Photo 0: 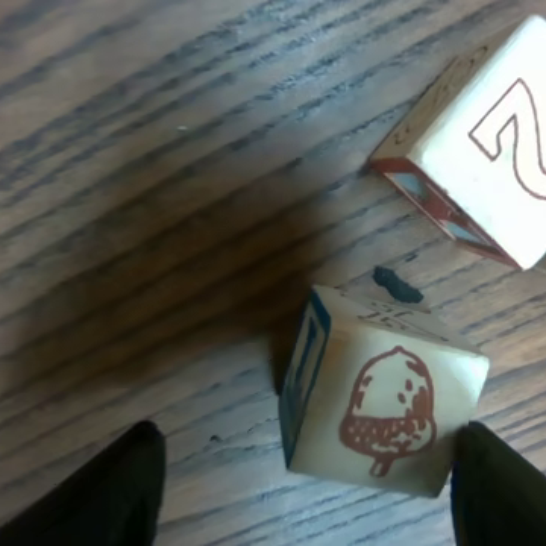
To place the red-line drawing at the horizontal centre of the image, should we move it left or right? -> left
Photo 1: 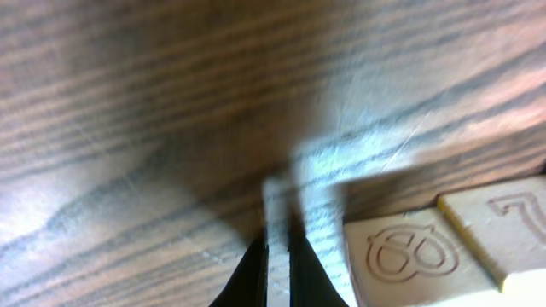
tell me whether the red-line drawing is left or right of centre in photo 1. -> right
